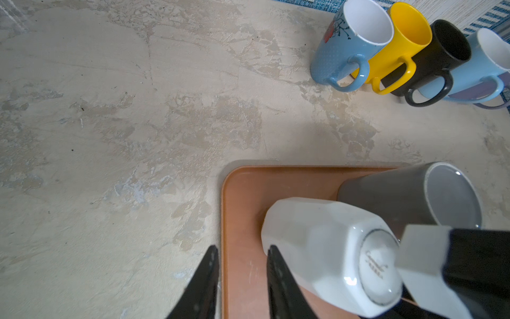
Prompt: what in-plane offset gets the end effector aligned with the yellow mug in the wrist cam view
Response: The move is 11.5 inches right and 4.9 inches up.

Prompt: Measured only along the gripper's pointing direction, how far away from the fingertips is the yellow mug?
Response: The yellow mug: 11.5 inches.

